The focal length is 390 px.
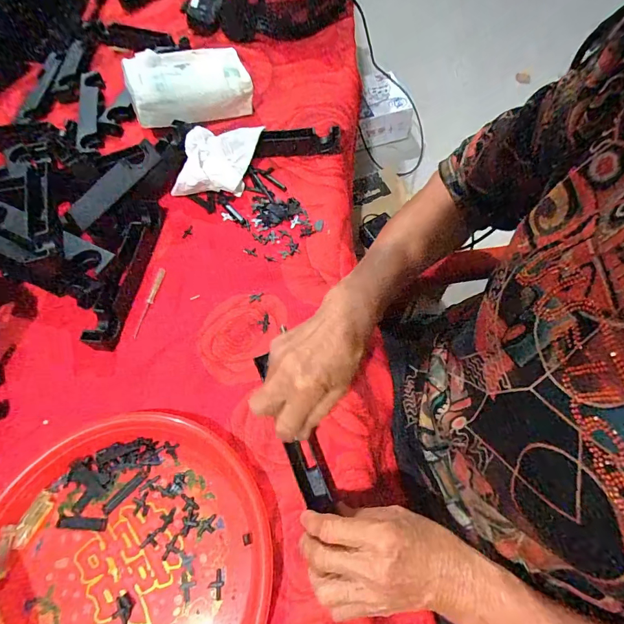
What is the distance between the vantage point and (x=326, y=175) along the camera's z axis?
55.3 centimetres

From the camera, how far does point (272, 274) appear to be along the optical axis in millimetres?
470

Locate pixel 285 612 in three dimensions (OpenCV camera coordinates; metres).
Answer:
(-0.022, 0.242, 0.311)

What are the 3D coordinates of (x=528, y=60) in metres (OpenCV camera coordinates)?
(0.767, -0.891, 1.370)

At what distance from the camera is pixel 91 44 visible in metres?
0.71

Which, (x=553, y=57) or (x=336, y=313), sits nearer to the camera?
(x=336, y=313)

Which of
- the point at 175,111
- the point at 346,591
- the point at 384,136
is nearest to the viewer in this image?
the point at 346,591

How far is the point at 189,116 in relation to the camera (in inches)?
22.50

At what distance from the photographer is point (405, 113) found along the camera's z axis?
1.24m

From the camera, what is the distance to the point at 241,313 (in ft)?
1.47

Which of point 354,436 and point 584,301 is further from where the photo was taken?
point 354,436

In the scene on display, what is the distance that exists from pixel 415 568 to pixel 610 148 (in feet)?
0.97

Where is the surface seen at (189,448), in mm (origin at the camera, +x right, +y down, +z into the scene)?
(-119, 132, 375)

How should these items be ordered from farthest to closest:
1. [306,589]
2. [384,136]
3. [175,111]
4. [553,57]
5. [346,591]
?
1. [553,57]
2. [384,136]
3. [175,111]
4. [306,589]
5. [346,591]

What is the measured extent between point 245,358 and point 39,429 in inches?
8.55

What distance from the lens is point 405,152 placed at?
136.1 cm

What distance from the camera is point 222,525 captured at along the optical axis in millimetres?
343

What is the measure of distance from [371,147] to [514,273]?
114.0 cm

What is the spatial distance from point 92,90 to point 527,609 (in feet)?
2.77

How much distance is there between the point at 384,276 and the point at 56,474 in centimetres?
35.8

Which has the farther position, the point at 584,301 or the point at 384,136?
the point at 384,136

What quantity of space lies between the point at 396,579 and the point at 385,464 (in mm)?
160

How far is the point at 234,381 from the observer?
0.41 meters
